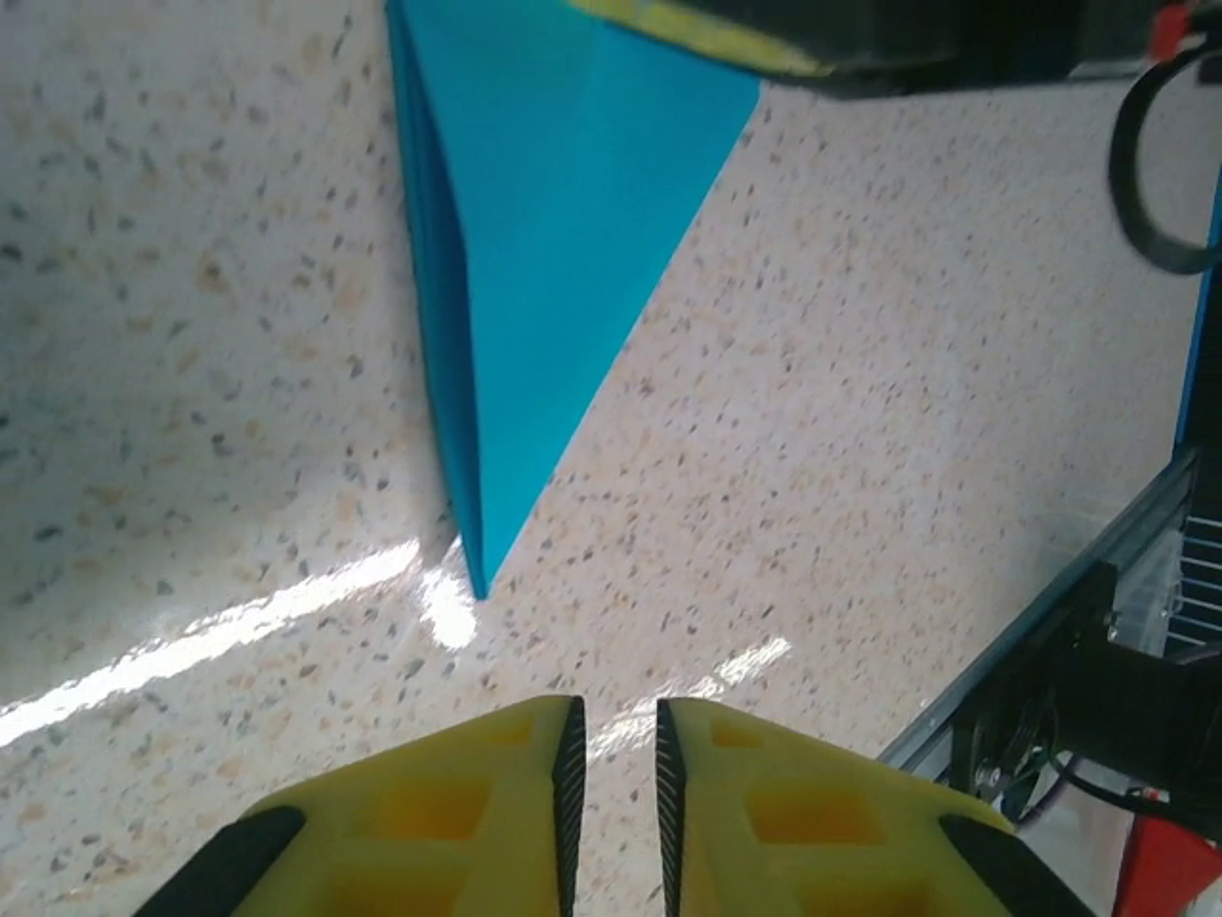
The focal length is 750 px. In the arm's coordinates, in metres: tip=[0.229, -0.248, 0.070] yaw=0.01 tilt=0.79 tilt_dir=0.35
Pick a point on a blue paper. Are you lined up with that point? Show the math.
Blue paper: pixel (566, 142)
Spot straight below the gripper: (393, 588)
Gap right in the picture ≈ 0.040 m
Gap up in the picture ≈ 0.081 m
Picture right, in the arm's axes = (cos(yaw), sin(yaw)) = (cos(0.01), sin(0.01)) = (1.000, 0.010)
Picture up, in the arm's axes = (-sin(yaw), cos(yaw)) = (-0.010, 1.000)
Move = gap right × picture right + gap up × picture up = 0.040 × (1.000, 0.010) + 0.081 × (-0.010, 1.000) = (0.039, 0.081) m
Goal = tip + move = (0.229, -0.248) + (0.039, 0.081) = (0.268, -0.167) m
Length of the move = √(0.039² + 0.081²) = 0.090 m
Lined up (within 0.02 m)? 0.090 ≥ 0.02, so no
